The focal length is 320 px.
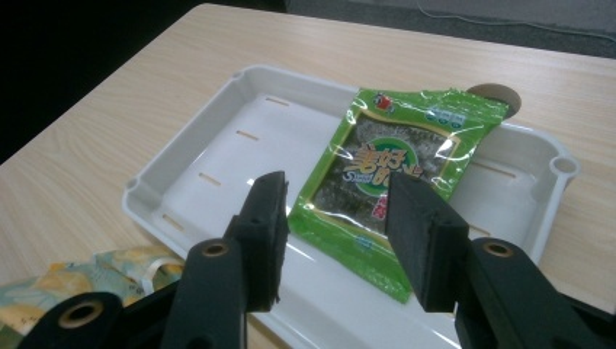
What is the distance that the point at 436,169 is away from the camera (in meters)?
0.228

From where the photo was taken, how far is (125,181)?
368 millimetres

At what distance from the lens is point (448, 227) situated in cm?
7.0

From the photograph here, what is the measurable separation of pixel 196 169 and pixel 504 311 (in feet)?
1.086

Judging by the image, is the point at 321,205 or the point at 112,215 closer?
the point at 321,205

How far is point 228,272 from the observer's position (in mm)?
60

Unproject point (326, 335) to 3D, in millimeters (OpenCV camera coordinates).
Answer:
(13, 113, 220)

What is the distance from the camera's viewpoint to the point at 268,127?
1.154ft

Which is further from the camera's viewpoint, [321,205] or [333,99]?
[333,99]

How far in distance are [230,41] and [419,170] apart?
0.382m

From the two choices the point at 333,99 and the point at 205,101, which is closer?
the point at 333,99

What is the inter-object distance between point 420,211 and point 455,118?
18.5cm

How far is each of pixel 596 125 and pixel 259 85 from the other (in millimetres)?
323

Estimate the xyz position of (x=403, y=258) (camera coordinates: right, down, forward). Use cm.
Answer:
(2.7, 2.3, 8.8)

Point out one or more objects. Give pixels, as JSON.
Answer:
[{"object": "green packet", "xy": [395, 165]}]

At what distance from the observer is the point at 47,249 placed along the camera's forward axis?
0.340m

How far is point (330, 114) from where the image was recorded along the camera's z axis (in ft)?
1.104

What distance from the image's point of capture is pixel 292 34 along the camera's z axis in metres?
0.453
